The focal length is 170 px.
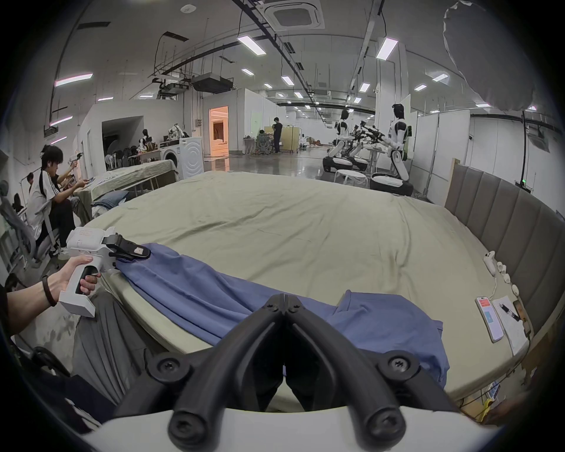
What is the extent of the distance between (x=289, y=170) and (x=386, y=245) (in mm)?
3936

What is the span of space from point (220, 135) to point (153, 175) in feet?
22.148

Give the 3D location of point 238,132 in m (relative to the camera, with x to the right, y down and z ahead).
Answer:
(-1.939, -4.188, 6.560)

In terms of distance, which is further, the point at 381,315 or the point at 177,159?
the point at 177,159

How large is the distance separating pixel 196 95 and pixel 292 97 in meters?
4.564

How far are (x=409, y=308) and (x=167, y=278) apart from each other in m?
0.477

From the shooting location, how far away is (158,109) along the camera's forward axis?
4.558 metres

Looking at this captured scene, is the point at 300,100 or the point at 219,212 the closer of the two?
the point at 219,212

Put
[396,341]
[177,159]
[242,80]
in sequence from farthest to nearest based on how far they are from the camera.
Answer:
[242,80]
[177,159]
[396,341]

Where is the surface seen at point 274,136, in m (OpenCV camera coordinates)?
(-0.347, -3.920, 6.665)

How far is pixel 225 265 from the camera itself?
35.0 centimetres

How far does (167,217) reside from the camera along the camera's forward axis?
0.540 m

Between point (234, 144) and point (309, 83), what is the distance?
15.853 ft

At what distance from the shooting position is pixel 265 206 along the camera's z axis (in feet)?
2.131

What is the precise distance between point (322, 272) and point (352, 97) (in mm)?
8920

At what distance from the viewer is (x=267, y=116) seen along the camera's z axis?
6993mm

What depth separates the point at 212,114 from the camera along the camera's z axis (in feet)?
21.138

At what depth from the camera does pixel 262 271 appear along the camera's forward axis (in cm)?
34.2

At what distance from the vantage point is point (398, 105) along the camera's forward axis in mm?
1678

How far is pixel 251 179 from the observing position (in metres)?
1.045

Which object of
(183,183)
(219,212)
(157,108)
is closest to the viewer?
(219,212)

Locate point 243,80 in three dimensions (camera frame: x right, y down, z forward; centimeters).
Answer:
(-192.5, -723.0, 608.9)

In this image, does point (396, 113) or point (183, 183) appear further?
point (396, 113)
